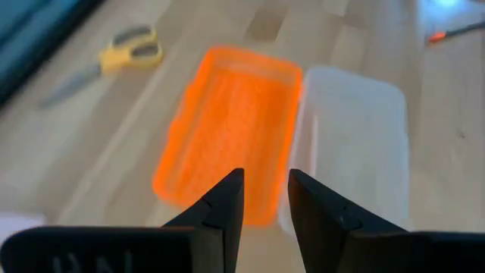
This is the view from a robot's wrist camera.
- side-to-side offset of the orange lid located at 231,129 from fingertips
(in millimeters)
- left by 28 mm
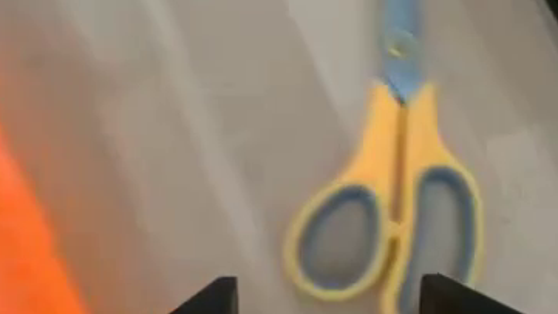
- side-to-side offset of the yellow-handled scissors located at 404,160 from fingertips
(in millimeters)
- right by 36 mm
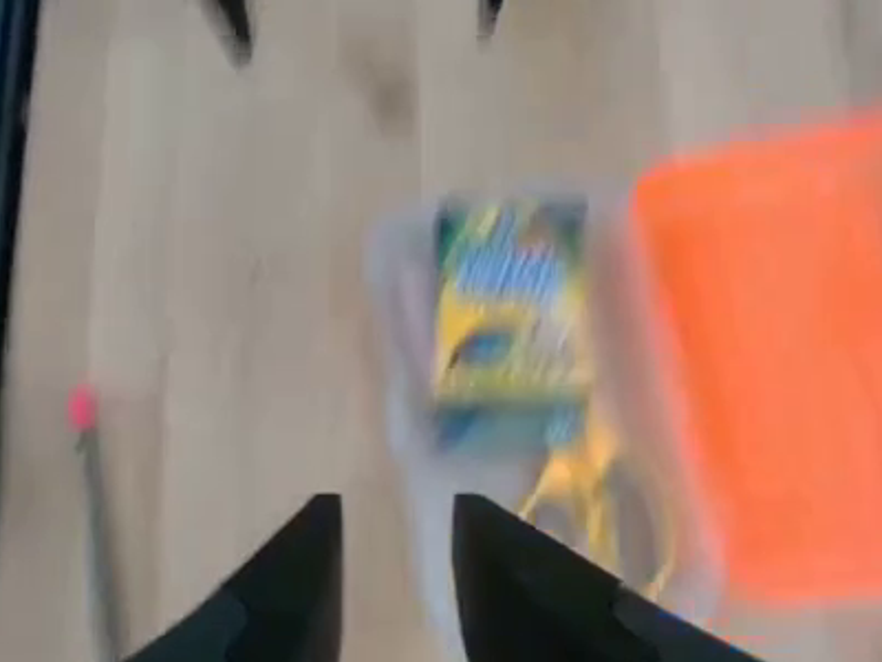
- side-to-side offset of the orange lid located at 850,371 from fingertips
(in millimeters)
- right by 245 mm
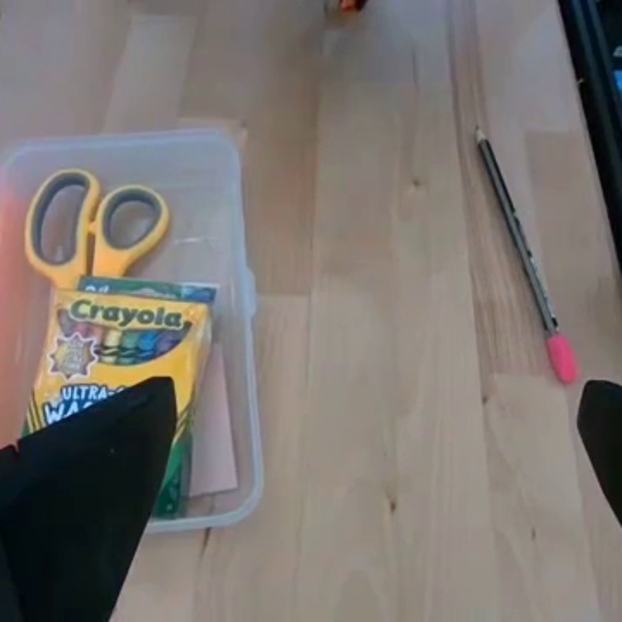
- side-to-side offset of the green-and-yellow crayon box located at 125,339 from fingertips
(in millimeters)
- left by 102 mm
